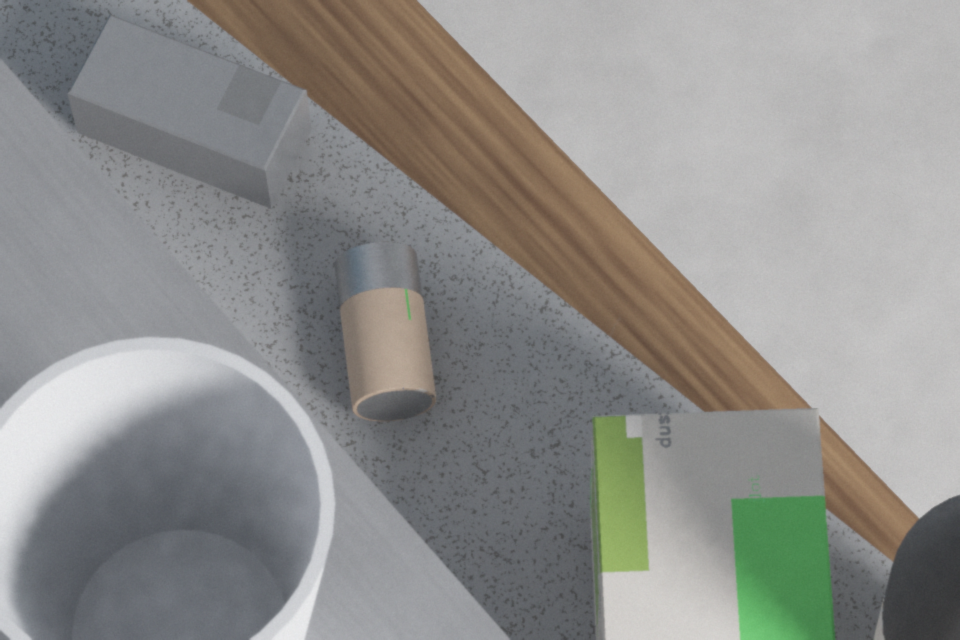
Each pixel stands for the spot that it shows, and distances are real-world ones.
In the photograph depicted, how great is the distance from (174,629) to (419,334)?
0.29m

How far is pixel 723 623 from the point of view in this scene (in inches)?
42.12

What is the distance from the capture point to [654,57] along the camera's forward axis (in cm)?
195.9

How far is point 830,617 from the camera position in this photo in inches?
42.13

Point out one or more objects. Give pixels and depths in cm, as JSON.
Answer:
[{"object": "box", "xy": [190, 111], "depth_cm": 119.1}]

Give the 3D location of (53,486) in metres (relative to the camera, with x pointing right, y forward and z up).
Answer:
(-0.097, 0.864, -0.038)

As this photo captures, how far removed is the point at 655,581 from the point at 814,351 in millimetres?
827

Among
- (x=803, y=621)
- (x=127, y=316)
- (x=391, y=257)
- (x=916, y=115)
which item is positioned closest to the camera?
(x=127, y=316)

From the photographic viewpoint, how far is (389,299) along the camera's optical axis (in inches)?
46.00

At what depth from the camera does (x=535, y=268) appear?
47.30 inches

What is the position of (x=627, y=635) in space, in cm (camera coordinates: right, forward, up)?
(4.1, 106.9, -8.9)

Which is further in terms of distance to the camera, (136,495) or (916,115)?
(916,115)

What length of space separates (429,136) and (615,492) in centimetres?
18.1

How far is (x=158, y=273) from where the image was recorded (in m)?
0.94

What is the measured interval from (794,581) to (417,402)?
0.495 feet

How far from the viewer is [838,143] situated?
193.8 centimetres

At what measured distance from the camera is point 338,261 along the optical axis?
3.876 feet

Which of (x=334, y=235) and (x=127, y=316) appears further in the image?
(x=334, y=235)
